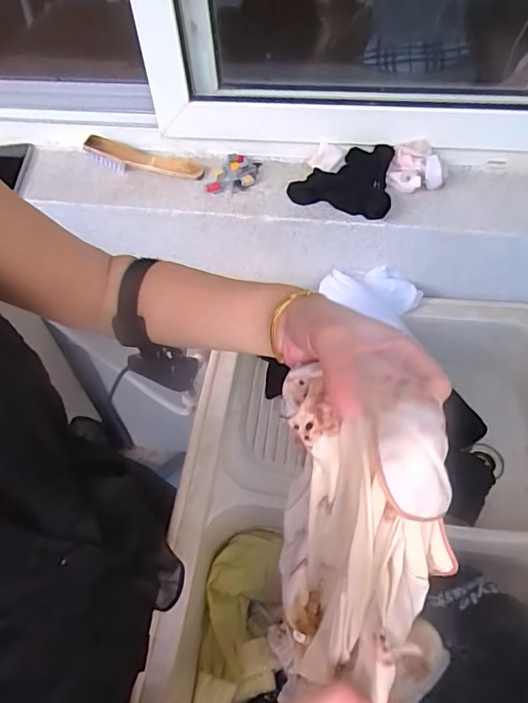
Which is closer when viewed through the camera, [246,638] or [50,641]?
[50,641]

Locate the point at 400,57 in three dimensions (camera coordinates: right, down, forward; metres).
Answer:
(0.466, -1.006, 1.729)

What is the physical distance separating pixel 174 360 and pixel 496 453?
0.574 meters

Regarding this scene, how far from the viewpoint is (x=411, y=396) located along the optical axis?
0.269 meters

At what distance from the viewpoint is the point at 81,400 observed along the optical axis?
104.2 centimetres

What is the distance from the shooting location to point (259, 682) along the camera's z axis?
61.9cm

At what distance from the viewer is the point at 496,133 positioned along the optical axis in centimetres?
74.9

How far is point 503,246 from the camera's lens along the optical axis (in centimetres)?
74.8

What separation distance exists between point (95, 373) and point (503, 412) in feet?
2.585

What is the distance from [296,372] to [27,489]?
183 mm

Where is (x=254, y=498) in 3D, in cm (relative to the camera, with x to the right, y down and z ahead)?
(-1.3, 19.8, 67.9)

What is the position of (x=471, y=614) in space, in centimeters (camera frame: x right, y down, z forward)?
(26.9, 34.0, 65.2)

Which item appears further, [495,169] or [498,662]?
[495,169]

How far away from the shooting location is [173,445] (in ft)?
4.678

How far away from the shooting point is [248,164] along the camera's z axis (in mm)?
829

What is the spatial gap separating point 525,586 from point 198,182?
76.7 centimetres

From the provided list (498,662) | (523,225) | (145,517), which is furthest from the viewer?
(523,225)

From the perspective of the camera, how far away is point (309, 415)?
320 millimetres

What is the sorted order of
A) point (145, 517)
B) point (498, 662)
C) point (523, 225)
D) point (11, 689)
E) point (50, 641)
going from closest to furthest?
point (11, 689) → point (50, 641) → point (145, 517) → point (498, 662) → point (523, 225)

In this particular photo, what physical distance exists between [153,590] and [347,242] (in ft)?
1.826

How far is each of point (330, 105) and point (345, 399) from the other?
0.631 metres

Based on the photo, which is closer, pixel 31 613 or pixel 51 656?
pixel 31 613

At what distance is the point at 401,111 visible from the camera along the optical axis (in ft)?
2.443
